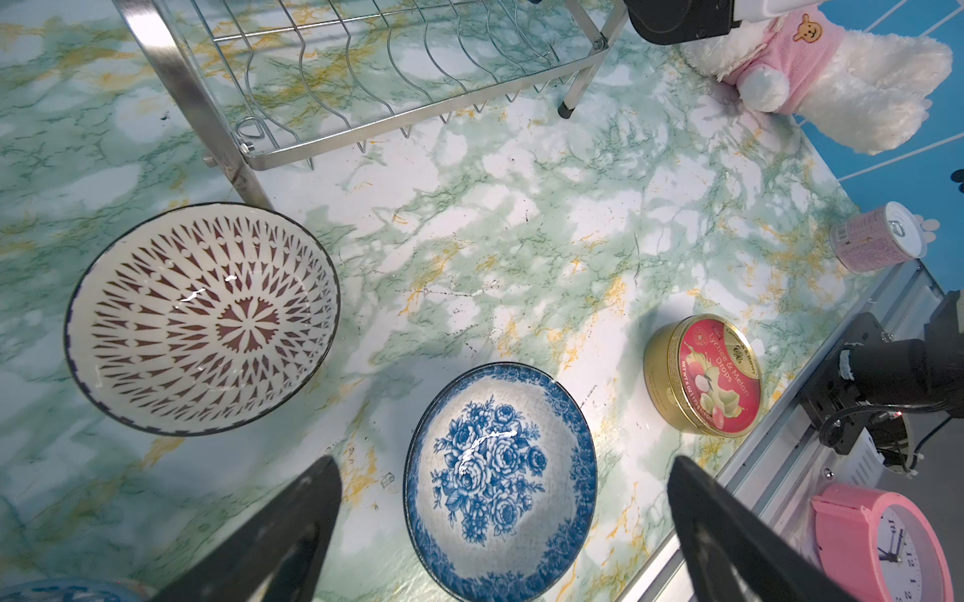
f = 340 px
Direction to move the gripper sideways, toward the rack @ (x=289, y=80): left.
Moving the brown starburst bowl @ (x=206, y=304) over to the blue rose bowl @ (x=500, y=465) requires a horizontal shift in the frame to the right.
Toward the rack @ (x=289, y=80), the brown starburst bowl @ (x=206, y=304) must move in the image in this vertical direction: up.
